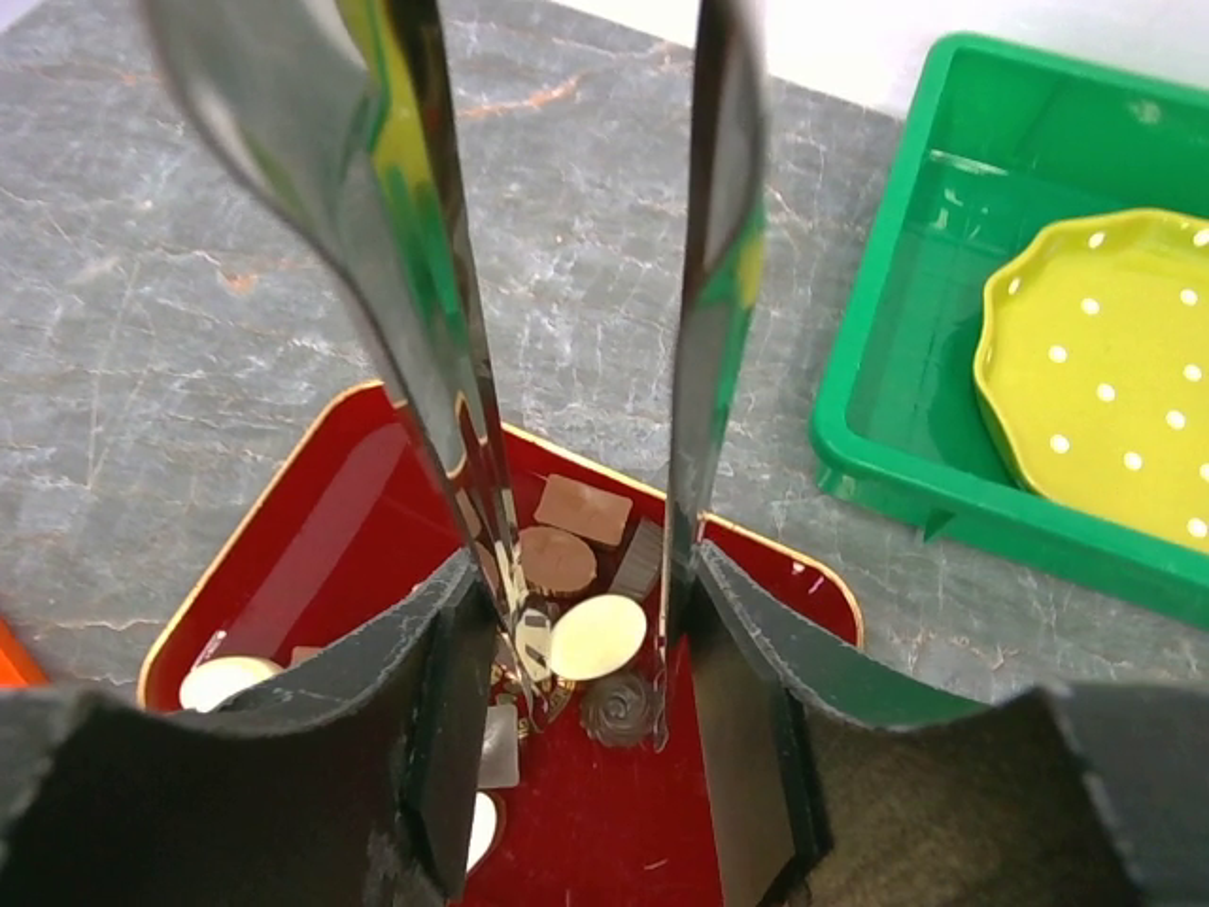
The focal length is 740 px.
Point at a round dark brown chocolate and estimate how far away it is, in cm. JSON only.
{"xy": [556, 558], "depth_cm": 29.0}
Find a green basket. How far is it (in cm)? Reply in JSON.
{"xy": [1022, 136], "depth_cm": 37.8}
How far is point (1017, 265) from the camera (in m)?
0.340
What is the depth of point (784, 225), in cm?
38.6
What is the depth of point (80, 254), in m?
0.381
